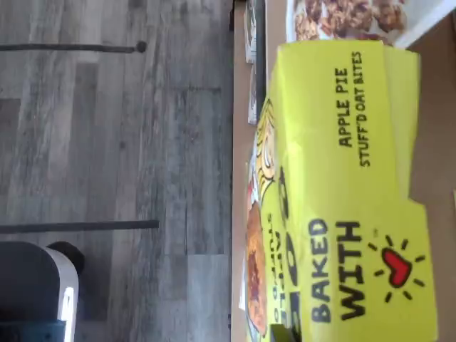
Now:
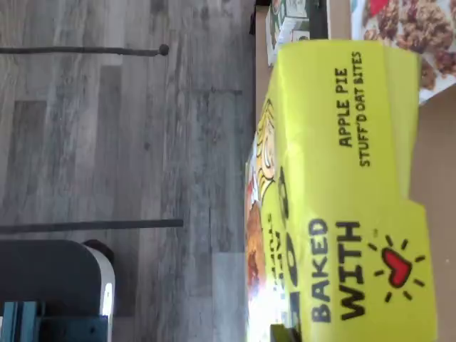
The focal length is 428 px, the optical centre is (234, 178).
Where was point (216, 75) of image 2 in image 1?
[194, 73]
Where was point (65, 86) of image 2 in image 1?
[40, 84]
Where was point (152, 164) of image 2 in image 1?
[127, 164]
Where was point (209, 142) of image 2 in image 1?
[187, 141]
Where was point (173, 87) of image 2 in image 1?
[150, 85]
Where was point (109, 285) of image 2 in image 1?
[70, 289]
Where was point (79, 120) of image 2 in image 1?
[53, 118]
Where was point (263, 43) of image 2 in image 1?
[242, 39]
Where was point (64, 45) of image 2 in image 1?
[39, 42]
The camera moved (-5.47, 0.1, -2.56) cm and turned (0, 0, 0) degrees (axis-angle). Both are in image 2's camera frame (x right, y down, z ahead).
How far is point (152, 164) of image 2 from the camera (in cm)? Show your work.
In image 1: (127, 164)
Lens distortion: small
With the camera's turn undone = (127, 164) rotated by (0, 0, 0) degrees = (127, 164)
Parallax in x = 127 − 152 = -25 px
Pixels from centre = 127 − 234 = -107 px
Depth = (focal length × move right − pixels from centre × move ahead) / parallax = (428 × (-5.47) − (-107) × (-2.56)) / (-25) = (-2341.16 − 273.92) / (-25) = -2615.08 / (-25) = 104.6 cm
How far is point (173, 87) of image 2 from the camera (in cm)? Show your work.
In image 1: (150, 85)
Lens distortion: small
With the camera's turn undone = (150, 85) rotated by (0, 0, 0) degrees = (150, 85)
Parallax in x = 150 − 173 = -23 px
Pixels from centre = 150 − 234 = -84 px
Depth = (focal length × move right − pixels from centre × move ahead) / parallax = (428 × (-5.47) − (-84) × (-2.56)) / (-23) = (-2341.16 − 215.04) / (-23) = -2556.2 / (-23) = 111.1 cm
